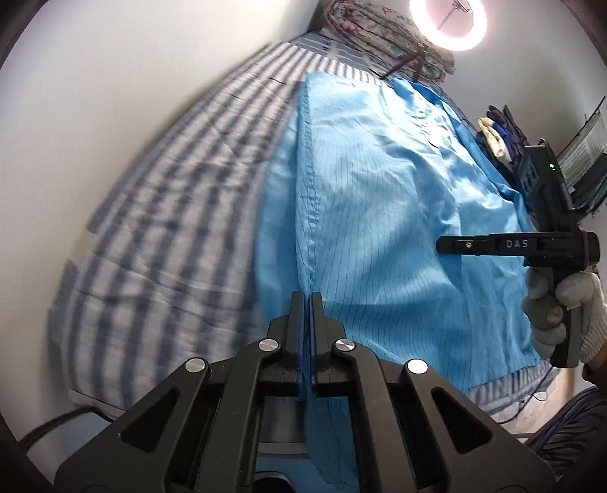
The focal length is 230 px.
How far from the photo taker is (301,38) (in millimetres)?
653

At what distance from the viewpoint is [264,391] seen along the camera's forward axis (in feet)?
0.212

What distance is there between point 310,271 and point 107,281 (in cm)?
14.1

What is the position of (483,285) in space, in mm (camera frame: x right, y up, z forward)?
(218, -56, 220)

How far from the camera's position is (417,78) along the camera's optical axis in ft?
1.844

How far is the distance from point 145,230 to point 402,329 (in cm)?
20.0

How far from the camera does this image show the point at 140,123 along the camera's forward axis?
16.7 centimetres

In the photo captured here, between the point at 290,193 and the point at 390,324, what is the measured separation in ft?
0.415

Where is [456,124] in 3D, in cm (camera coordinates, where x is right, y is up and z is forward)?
(44.1, 33.3, 51.6)

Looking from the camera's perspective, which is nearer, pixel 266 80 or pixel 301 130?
pixel 301 130

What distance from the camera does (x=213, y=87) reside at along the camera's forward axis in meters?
0.277

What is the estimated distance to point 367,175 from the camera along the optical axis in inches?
7.88

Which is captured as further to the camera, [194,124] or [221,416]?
[194,124]

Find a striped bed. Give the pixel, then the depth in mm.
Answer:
[170,197], 162 mm

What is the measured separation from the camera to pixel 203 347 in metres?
0.124

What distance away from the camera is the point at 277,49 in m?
0.429

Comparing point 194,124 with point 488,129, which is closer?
point 194,124

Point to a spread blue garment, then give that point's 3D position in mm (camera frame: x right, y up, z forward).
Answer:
(379, 212), at (60, 22, 180)

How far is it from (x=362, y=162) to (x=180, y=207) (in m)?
0.166
